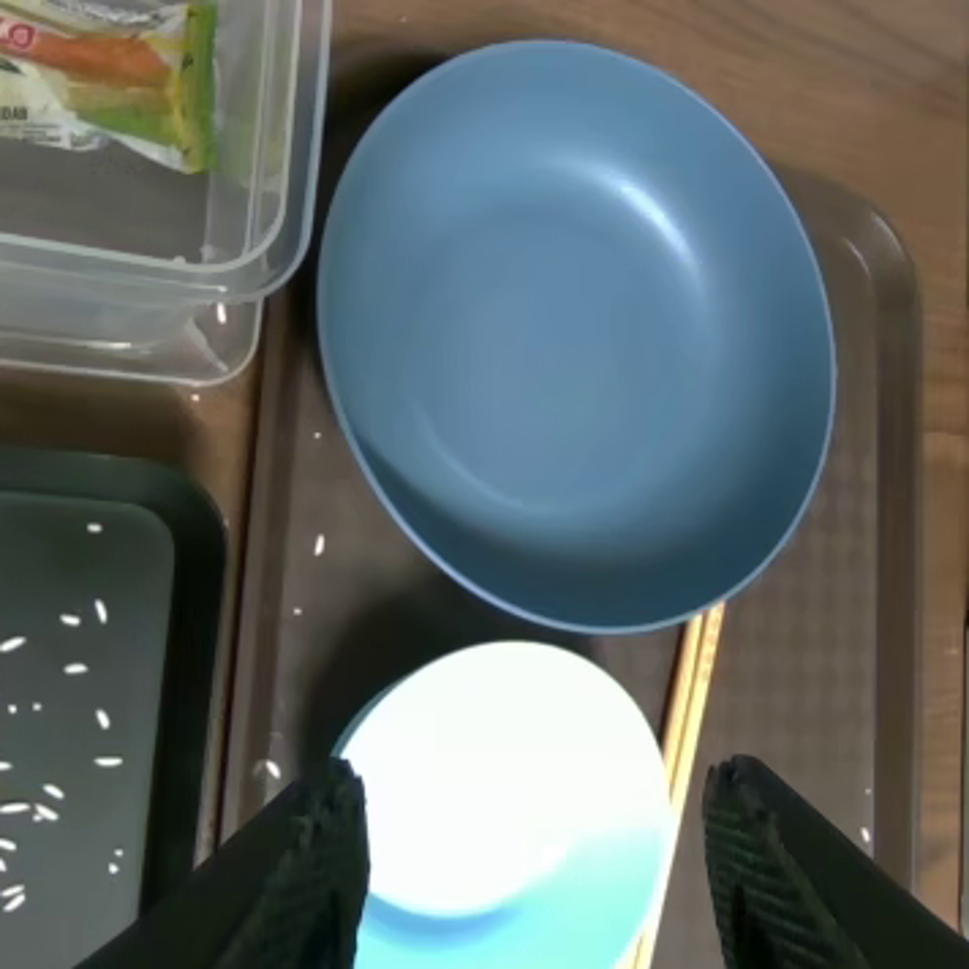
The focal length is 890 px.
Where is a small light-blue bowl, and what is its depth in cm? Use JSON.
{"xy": [581, 357], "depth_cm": 34.6}
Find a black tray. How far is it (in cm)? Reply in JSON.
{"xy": [12, 502], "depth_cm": 25.4}
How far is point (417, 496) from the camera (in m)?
0.31
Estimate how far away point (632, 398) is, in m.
0.35
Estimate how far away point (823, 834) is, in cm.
7.3
